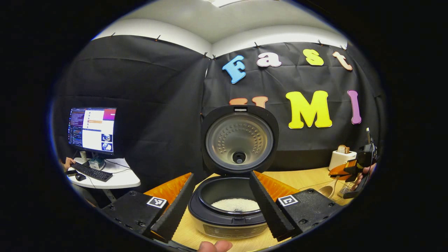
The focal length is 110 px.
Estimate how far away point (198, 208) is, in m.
0.168
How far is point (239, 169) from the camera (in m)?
0.330
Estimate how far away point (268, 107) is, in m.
0.746
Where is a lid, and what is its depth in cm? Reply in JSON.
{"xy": [240, 126], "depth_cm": 29.9}
